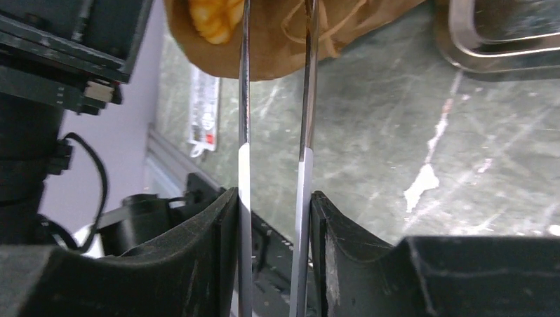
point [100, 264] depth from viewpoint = 4 centimetres.
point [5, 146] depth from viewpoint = 14 centimetres.
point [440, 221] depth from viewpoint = 22 centimetres.
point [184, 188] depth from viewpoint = 52 centimetres.
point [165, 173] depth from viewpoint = 57 centimetres.
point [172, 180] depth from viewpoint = 55 centimetres.
